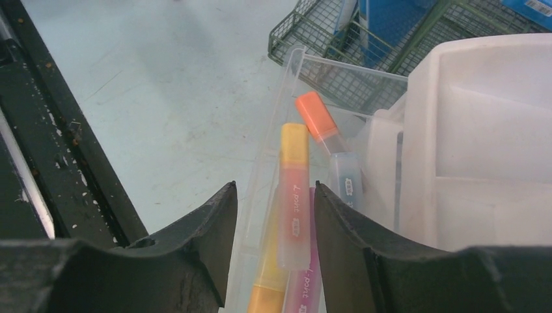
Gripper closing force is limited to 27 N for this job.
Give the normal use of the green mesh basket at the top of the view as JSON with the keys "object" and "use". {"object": "green mesh basket", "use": "holding and storing items"}
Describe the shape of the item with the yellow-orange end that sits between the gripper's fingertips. It is long and narrow, like a stick with a blunt end.
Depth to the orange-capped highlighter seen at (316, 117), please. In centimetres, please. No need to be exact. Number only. 24
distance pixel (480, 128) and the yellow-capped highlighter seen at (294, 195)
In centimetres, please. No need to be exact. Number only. 14
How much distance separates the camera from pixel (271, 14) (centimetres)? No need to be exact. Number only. 49
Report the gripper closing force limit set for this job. The gripper closing force limit is 27 N.
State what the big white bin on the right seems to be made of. Smooth, rigid plastic
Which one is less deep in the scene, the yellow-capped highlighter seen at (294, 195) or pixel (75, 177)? yellow-capped highlighter seen at (294, 195)
